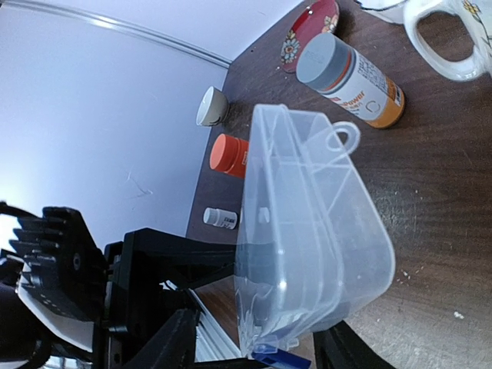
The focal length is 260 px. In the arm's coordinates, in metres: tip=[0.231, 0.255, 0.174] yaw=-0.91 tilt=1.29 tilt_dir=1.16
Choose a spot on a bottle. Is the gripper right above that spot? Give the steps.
Bottle: pixel (332, 67)
Spot straight below the gripper: (254, 322)
Gap right in the picture ≈ 0.036 m
Gap up in the picture ≈ 0.170 m
Picture right, in the arm's axes = (cos(yaw), sin(yaw)) = (cos(-0.91), sin(-0.91)) = (0.614, -0.790)
Picture up, in the arm's axes = (-sin(yaw), cos(yaw)) = (0.790, 0.614)
Move = gap right * picture right + gap up * picture up = 0.036 * (0.614, -0.790) + 0.170 * (0.790, 0.614) = (0.156, 0.076) m
Target = tip + move = (0.231, 0.255) + (0.156, 0.076) = (0.387, 0.331) m
Length of the move = sqrt(0.156^2 + 0.076^2) = 0.174 m
Lined up (within 0.02 m)? 0.174 >= 0.02, so no
